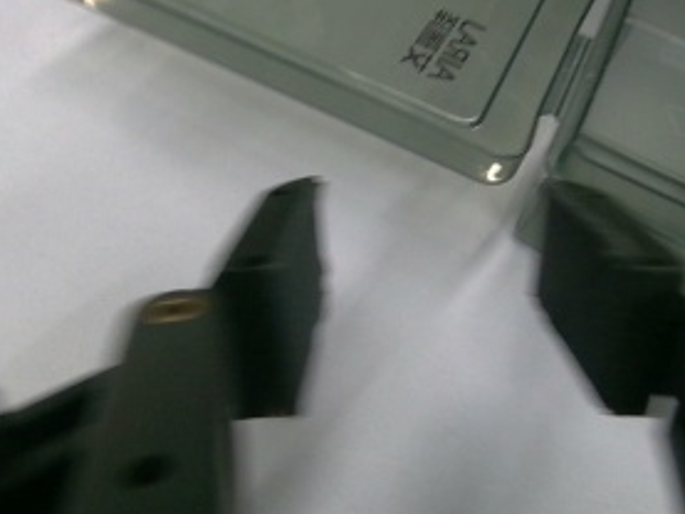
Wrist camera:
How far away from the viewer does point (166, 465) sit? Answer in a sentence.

The camera is 56 mm from point (166, 465).

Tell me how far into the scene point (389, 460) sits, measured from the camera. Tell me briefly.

Roughly 117 mm.

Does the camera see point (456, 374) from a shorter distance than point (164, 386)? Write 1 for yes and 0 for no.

0

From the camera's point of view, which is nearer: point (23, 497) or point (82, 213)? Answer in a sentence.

It's point (23, 497).

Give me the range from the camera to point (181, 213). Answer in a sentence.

I'd estimate 144 mm.

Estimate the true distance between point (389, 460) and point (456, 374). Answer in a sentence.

It's about 26 mm.

